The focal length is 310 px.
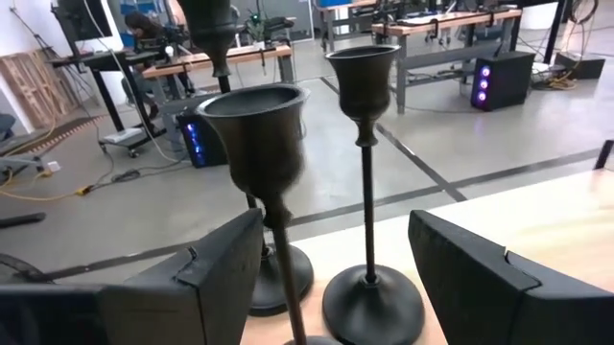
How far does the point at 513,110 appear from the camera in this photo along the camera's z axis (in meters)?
2.964

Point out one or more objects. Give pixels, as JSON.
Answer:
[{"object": "candle stick holders", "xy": [365, 172]}]

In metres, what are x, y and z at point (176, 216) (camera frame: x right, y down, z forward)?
(-0.907, 0.281, 2.116)

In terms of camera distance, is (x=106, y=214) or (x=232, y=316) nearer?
(x=232, y=316)

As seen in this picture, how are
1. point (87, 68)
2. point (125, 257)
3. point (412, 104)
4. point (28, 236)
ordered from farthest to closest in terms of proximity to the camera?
point (412, 104) > point (87, 68) > point (28, 236) > point (125, 257)

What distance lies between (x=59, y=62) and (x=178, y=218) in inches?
71.91

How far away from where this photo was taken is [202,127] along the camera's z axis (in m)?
2.536

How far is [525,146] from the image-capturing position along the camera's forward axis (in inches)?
93.60

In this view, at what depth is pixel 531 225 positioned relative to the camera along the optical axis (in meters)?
0.264

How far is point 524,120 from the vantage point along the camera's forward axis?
2.756 m

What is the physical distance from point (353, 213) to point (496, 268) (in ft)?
6.185

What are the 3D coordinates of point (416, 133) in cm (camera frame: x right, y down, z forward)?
(97.8, -37.5, 281.5)

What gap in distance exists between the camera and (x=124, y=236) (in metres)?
1.990

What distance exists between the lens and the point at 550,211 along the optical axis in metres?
0.276

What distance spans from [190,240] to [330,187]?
0.981 m

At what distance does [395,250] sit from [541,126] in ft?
10.099

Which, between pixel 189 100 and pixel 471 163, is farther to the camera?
pixel 189 100

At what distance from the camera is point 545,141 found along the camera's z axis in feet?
7.852
